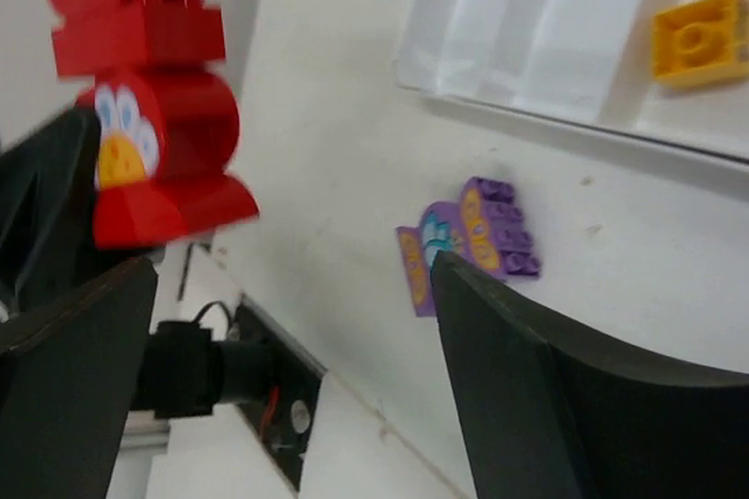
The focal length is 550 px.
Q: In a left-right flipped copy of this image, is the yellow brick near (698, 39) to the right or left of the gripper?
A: left
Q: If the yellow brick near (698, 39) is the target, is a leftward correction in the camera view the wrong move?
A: yes
